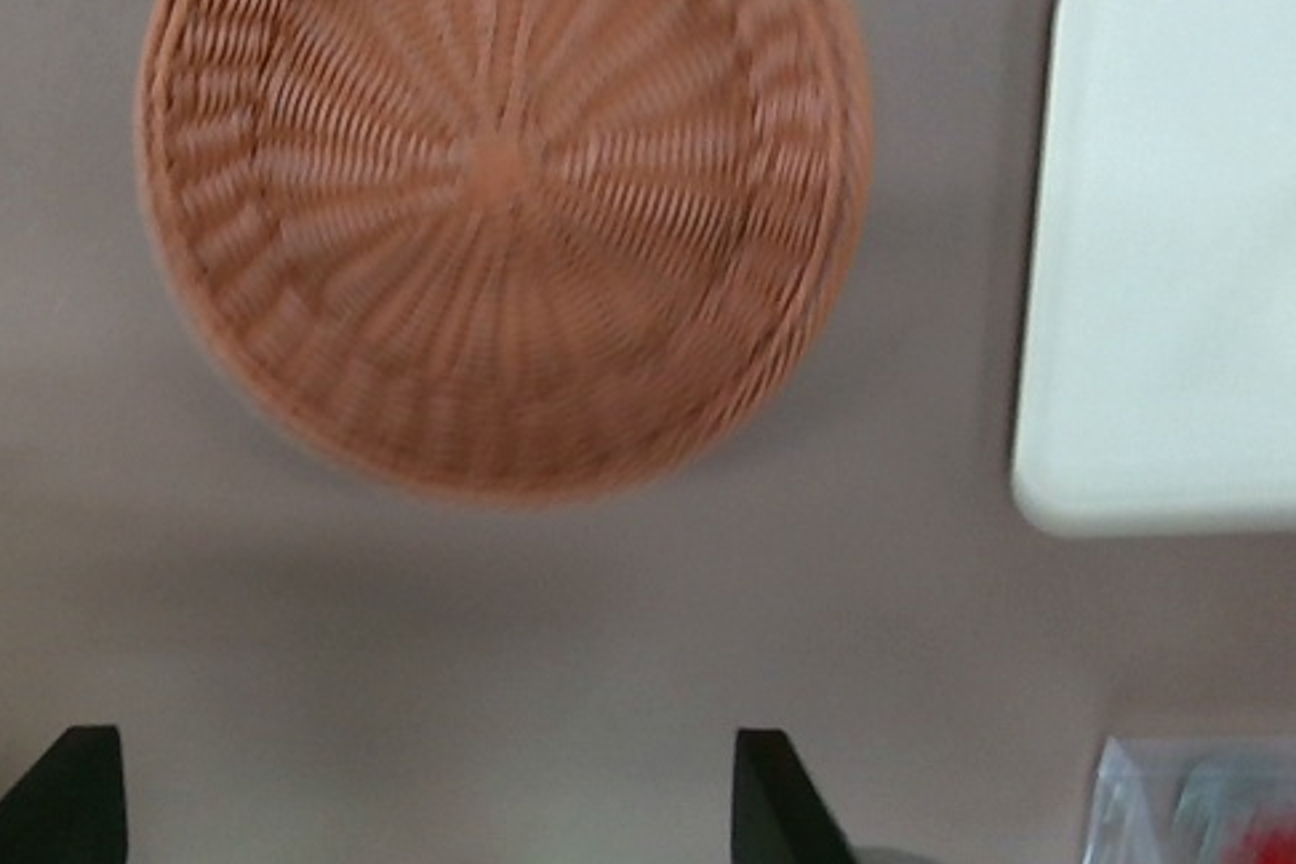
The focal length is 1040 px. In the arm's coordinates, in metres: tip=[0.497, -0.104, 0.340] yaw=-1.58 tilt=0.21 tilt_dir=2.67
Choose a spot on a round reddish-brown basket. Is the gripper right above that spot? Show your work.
Round reddish-brown basket: at (502, 84)
Going straight down, the gripper lands at: (549, 277)
Error right in the image ~ -0.021 m
Error up in the image ~ 0.086 m
Image right, in the arm's axes = (cos(yaw), sin(yaw)) = (cos(-1.58), sin(-1.58)) = (-0.009, -1.000)
Image up, in the arm's axes = (-sin(yaw), cos(yaw)) = (1.000, -0.009)
Move = error right * image right + error up * image up = -0.021 * (-0.009, -1.000) + 0.086 * (1.000, -0.009) = (0.086, 0.020) m
New position = tip + move = (0.497, -0.104) + (0.086, 0.020) = (0.583, -0.084) m
Distance to move = sqrt(0.086**2 + 0.020**2) = 0.088 m
Lined up (within 0.02 m)? 0.088 >= 0.02, so no
